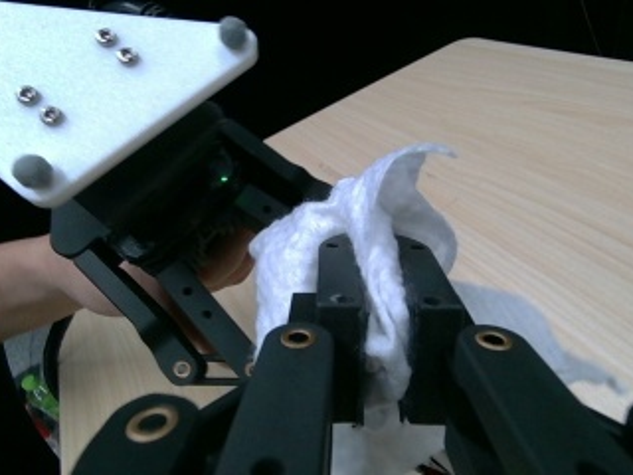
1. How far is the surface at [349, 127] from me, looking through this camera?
~49.8 centimeters
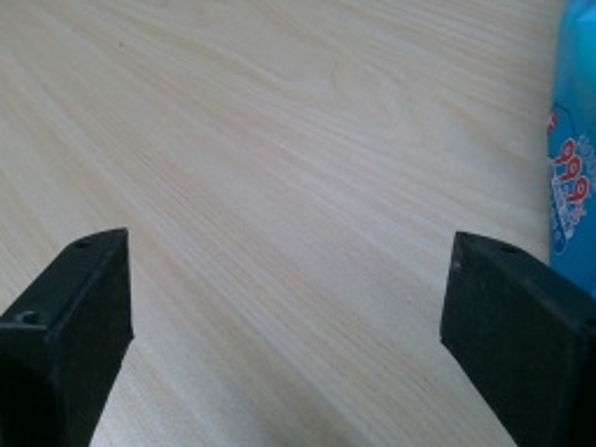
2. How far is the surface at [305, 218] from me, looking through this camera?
~18.4 centimeters
